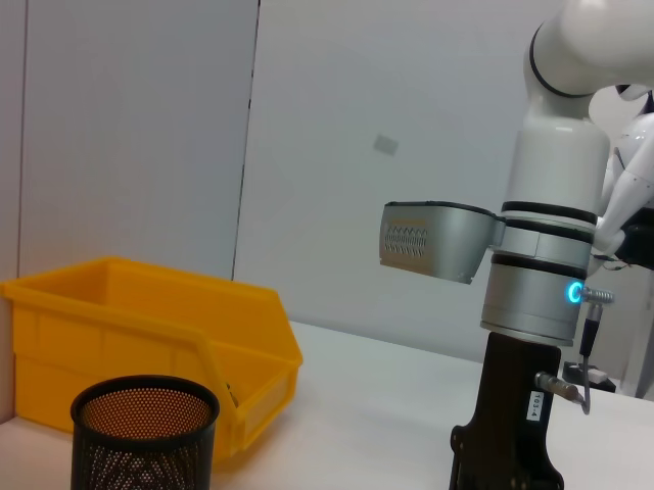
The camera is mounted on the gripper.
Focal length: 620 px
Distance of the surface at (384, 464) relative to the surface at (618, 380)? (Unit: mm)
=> About 2053 millimeters.
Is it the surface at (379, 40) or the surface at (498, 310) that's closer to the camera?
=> The surface at (498, 310), I think.
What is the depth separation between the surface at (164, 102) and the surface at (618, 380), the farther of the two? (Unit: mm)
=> Estimated 1613 millimeters.
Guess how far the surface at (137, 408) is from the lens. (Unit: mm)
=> About 397 millimeters.
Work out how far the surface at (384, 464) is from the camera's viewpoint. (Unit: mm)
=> About 532 millimeters from the camera.
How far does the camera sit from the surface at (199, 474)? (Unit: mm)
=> Approximately 357 millimeters.
